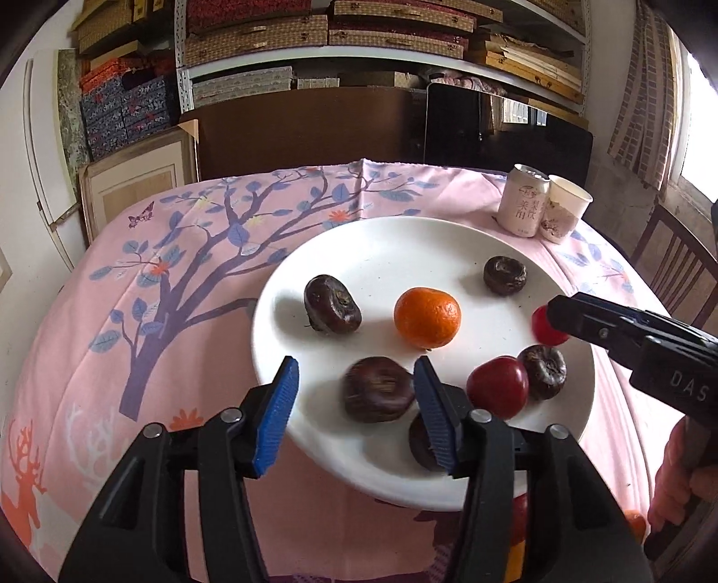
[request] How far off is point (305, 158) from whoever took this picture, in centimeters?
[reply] 93.0 centimeters
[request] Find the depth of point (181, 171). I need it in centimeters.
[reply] 80.3 centimeters
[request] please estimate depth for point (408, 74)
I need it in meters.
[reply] 0.844 meters
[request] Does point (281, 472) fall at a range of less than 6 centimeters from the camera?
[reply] nope
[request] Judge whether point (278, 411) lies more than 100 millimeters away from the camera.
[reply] nope
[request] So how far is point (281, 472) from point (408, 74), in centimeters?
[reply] 125.8 centimeters
